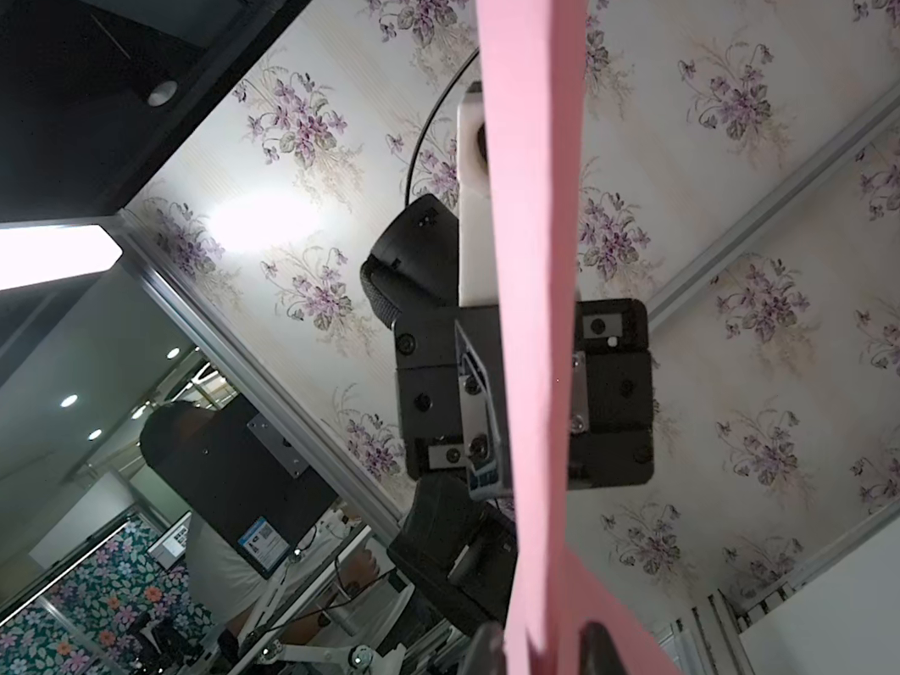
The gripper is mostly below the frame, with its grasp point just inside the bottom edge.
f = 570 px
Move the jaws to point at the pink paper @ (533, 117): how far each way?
left 0.0cm, up 7.9cm
